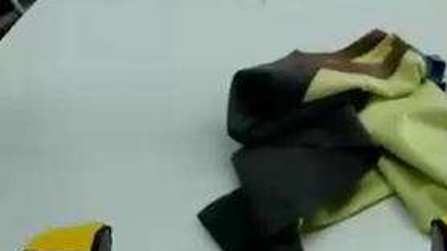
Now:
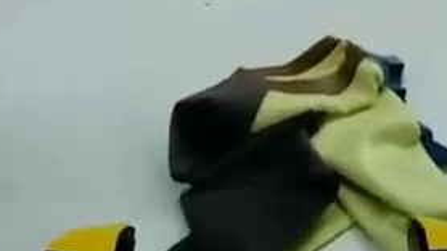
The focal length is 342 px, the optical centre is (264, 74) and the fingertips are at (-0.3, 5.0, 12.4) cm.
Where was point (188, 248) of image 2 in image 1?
[236, 200]
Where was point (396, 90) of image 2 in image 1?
[437, 83]
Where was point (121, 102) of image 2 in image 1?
[178, 77]
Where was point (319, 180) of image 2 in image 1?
[362, 149]
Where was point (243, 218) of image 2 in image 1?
[291, 174]
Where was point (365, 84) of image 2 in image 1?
[409, 73]
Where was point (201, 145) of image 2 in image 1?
[258, 109]
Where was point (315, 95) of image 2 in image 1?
[364, 75]
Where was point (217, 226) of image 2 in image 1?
[265, 181]
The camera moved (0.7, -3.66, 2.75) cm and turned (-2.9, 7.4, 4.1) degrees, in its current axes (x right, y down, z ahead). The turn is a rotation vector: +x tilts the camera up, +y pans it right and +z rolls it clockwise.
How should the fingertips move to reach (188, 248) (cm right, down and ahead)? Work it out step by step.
In image 1: (236, 200)
Lens distortion: too large to triangulate
Depth ≈ 20.6 cm
Right of the camera ≈ -5.1 cm
Down from the camera ≈ 11.8 cm
Offset = (right, down, depth) - fingertips = (-5.1, 11.8, 20.6) - (-0.3, 5.0, 12.4) = (-4.8, 6.8, 8.2) cm
Between the fingers? no
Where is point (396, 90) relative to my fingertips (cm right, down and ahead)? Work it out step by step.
In image 1: (437, 83)
Lens distortion: noticeable, but triangulation still works here
Corrected for the turn = (437, 83) rotated by (2.9, -7.4, -4.1) degrees = (384, 55)
Disparity in y = 55 - 90 = -35 px
Pixels from centre = 55 - 74 = -19 px
Depth = (focal length × move down - pixels from centre × move ahead) / disparity = (342 × (-3.66) - (-19) × 2.75) / (-35) = (-1251.72 - (-52.25)) / (-35) = -1199.47 / (-35) = 34.3 cm
Right of the camera ≈ 13.9 cm
Down from the camera ≈ 1.7 cm
Offset = (right, down, depth) - fingertips = (13.9, 1.7, 34.3) - (-0.3, 5.0, 12.4) = (14.2, -3.3, 21.9) cm
Between the fingers? no
